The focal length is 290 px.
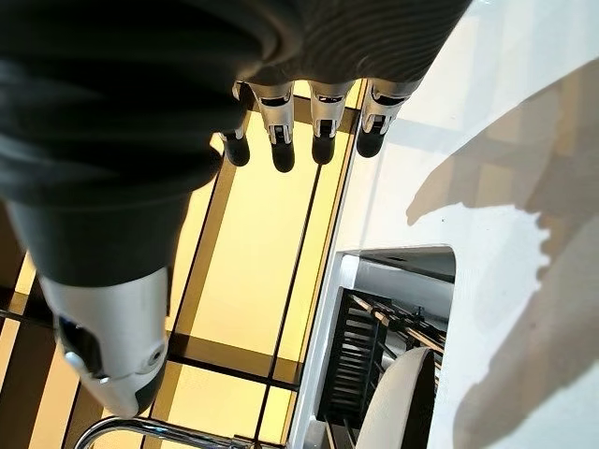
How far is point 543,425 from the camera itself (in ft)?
0.20

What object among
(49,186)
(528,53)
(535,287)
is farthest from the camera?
(528,53)

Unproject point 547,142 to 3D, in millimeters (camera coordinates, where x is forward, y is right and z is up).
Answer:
(79, 70, 26)

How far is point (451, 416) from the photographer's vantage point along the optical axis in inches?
3.57

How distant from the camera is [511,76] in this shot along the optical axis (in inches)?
4.02

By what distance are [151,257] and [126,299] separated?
0.01 meters

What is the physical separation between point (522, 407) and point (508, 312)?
0.073ft

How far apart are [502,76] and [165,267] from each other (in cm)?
13.1

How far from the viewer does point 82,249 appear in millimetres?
55

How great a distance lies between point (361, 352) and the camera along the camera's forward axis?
1.628 ft

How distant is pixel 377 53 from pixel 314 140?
0.09 meters

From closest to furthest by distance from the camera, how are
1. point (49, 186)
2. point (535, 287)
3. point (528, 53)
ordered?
point (49, 186), point (535, 287), point (528, 53)

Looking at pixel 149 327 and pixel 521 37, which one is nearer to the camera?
pixel 149 327

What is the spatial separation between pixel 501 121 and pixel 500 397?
0.287 ft

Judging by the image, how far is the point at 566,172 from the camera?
71 millimetres

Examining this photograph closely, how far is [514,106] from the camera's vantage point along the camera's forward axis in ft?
0.32

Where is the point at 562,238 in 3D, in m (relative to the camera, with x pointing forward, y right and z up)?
(0.067, 0.063, 0.000)

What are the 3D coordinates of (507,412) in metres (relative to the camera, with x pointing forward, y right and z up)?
(0.071, 0.053, -0.042)

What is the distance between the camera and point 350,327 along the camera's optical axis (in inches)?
19.71

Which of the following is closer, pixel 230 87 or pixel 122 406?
pixel 230 87

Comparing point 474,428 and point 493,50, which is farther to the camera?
point 493,50

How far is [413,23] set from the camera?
67 millimetres
